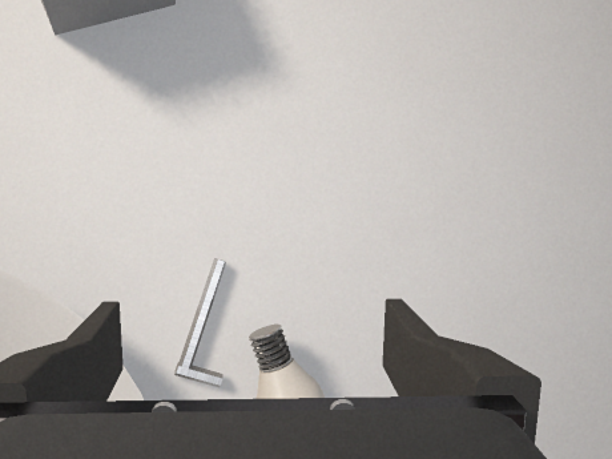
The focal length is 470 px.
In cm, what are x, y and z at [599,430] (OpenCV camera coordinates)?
(17.7, 12.1, 31.4)

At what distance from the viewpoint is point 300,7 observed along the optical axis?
261 mm

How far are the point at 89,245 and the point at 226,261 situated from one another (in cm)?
6.6

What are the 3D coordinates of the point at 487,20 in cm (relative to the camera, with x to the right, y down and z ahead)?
(11.7, -13.5, 30.7)

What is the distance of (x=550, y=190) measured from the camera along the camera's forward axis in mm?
315

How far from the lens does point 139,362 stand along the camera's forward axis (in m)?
0.22

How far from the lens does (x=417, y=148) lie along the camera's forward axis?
282 millimetres

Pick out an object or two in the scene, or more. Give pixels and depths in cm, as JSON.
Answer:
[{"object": "bulb", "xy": [280, 367], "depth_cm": 22.0}, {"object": "hex key", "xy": [197, 331], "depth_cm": 22.6}]

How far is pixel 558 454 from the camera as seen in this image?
0.30 metres

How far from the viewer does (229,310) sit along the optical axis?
238mm

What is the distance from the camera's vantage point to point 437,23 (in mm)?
293

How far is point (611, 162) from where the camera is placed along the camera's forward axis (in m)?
0.34
